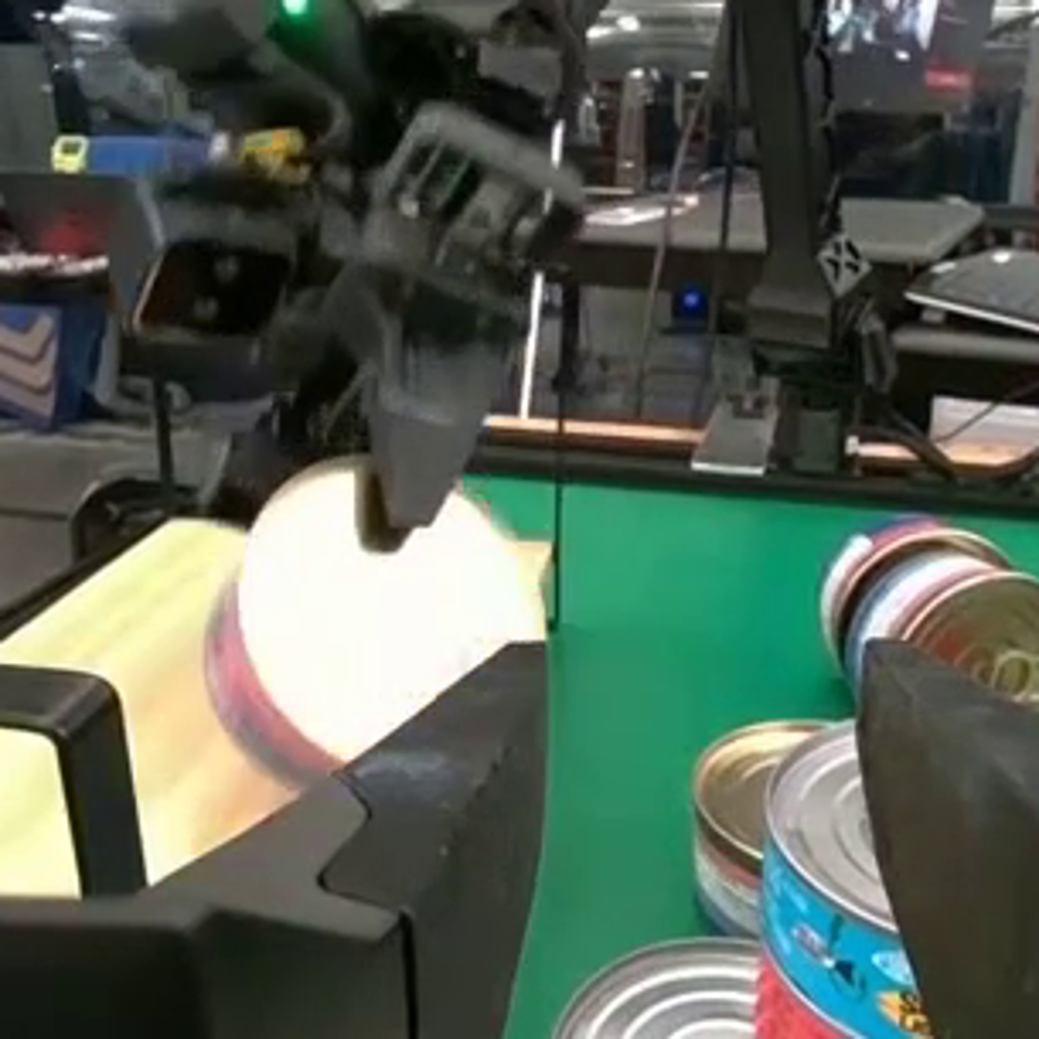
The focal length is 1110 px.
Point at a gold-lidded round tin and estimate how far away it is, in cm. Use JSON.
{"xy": [730, 774], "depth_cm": 35.8}
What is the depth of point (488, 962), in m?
0.077
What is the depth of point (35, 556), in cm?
273.7
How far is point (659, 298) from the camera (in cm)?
110.1
